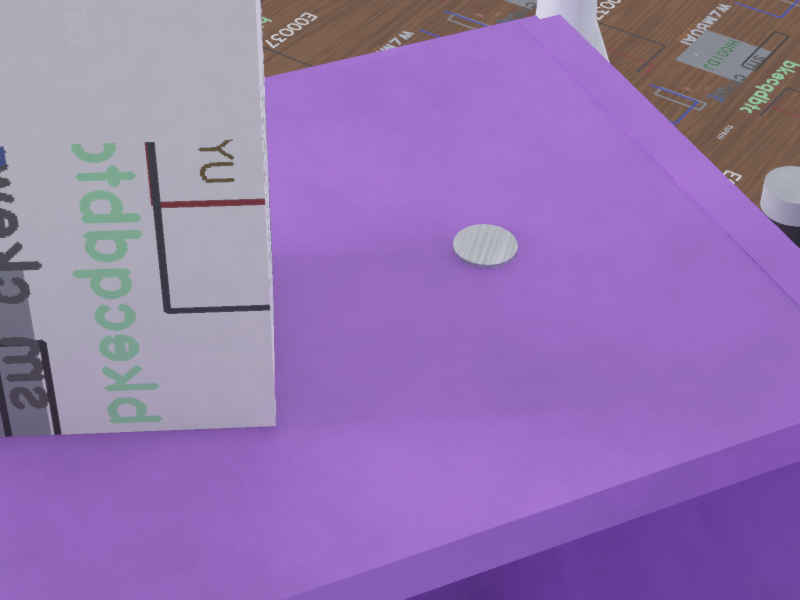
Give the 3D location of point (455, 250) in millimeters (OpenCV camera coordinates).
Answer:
(16, -14, 478)

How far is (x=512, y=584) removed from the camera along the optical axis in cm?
73.6

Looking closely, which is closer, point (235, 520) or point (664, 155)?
point (235, 520)

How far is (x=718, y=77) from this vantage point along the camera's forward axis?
2.309 metres

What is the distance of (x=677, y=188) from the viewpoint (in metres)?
0.506

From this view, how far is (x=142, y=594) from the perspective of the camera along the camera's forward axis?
382 millimetres

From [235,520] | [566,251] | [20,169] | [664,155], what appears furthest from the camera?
[664,155]

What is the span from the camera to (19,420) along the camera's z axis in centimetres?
41.6

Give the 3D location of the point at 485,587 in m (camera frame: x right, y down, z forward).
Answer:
(0.040, 0.135, 0.770)

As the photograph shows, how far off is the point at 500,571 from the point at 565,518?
0.343 metres

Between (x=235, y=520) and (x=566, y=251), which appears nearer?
(x=235, y=520)

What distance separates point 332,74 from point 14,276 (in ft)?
0.634

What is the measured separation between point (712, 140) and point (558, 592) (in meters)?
1.579

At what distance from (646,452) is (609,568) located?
0.224 meters

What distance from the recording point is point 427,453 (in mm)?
418

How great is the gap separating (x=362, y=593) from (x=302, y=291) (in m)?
0.105

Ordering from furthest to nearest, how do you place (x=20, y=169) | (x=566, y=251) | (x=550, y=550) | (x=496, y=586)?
(x=496, y=586)
(x=550, y=550)
(x=566, y=251)
(x=20, y=169)

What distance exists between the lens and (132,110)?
14.10 inches

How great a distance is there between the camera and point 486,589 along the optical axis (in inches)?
30.31

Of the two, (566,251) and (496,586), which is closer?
(566,251)

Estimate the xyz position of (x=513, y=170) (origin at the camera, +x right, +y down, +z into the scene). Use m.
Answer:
(0.035, -0.040, 0.512)

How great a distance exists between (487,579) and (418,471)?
1.195 feet

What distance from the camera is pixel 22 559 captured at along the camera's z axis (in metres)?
0.389
